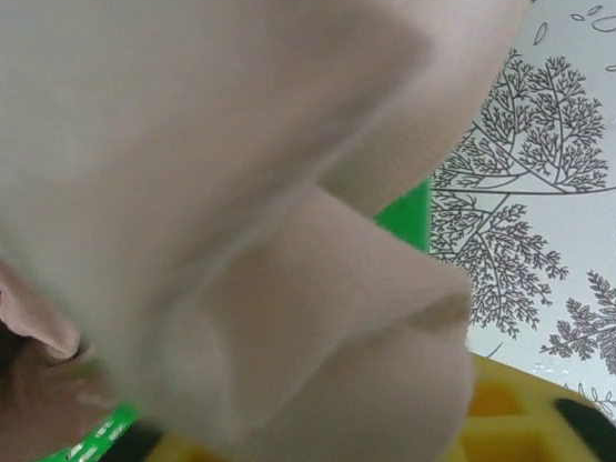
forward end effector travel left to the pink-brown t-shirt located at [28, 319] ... 6.3 centimeters.
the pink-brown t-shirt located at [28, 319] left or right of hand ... Left.
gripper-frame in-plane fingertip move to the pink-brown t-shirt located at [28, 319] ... 13.5 centimeters to the left, then 4.7 centimeters down.
